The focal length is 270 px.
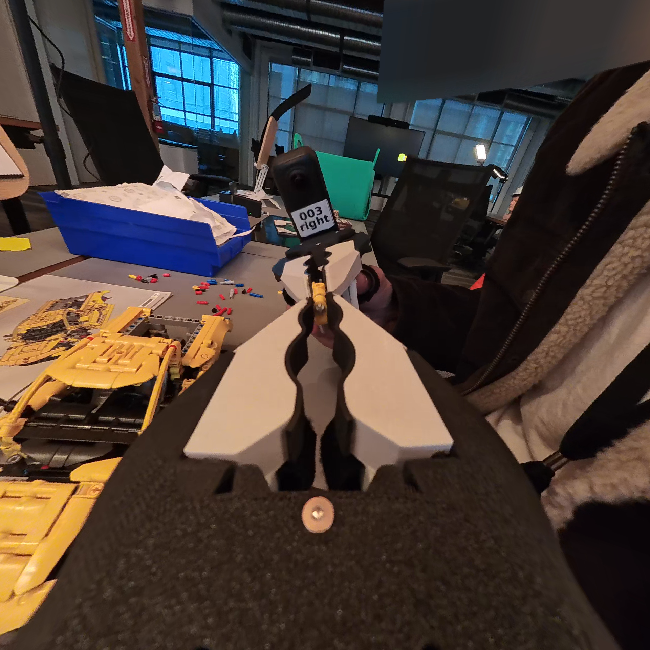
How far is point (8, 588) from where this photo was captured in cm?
12.3

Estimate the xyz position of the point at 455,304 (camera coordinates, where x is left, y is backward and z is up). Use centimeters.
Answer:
(-17.6, -36.6, 2.7)

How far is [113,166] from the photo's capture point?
3.541 ft

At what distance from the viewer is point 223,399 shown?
0.077 m

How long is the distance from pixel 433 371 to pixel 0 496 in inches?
9.01

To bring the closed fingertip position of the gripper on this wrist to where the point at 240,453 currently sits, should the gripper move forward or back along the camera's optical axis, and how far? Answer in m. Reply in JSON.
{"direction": "back", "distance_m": 0.089}

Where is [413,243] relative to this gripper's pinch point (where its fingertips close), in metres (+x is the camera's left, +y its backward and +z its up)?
(-0.387, -1.038, 0.341)

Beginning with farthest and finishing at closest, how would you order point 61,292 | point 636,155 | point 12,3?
1. point 12,3
2. point 61,292
3. point 636,155

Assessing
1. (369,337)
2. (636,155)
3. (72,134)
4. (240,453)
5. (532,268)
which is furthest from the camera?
(72,134)

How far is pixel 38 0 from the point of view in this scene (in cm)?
319.4

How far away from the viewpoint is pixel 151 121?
3343mm

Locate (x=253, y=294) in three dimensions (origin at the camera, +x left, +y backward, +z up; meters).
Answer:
(0.126, -0.479, 0.053)

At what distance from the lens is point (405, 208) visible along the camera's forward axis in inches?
49.71

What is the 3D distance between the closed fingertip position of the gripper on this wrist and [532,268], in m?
0.219

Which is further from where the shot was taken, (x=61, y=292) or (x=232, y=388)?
(x=61, y=292)

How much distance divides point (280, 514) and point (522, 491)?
0.164 ft

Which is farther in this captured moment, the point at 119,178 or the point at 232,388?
the point at 119,178

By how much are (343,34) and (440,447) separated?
641.5cm

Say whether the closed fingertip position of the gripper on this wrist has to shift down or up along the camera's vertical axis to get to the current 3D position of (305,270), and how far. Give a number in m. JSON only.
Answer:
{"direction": "up", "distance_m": 0.026}

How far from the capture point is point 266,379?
0.084 meters

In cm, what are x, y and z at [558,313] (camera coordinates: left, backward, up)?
(-18.4, -21.4, 0.9)

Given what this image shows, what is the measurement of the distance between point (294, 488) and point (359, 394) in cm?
17.4

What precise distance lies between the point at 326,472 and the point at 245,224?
23.07 inches

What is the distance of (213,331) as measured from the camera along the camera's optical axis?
0.294m

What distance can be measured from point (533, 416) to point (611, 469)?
0.097 meters

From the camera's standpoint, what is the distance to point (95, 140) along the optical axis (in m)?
1.022

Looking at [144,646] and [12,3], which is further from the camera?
[12,3]
